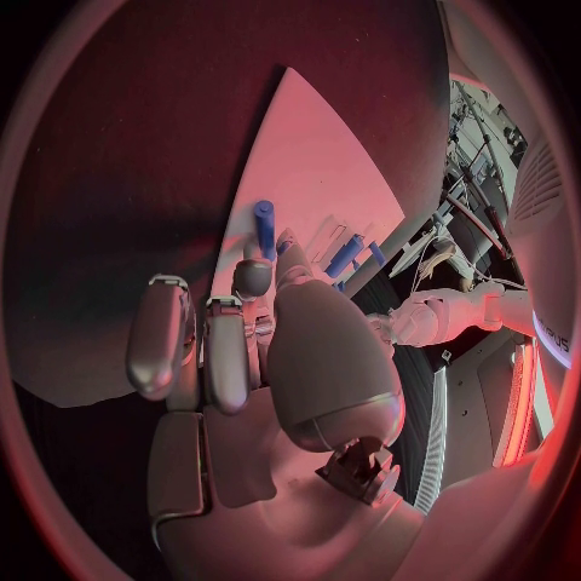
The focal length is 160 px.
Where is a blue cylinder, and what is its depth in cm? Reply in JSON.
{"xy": [354, 247], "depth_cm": 19.6}
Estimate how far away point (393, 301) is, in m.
2.04
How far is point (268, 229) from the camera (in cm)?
11.7
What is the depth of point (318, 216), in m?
0.16
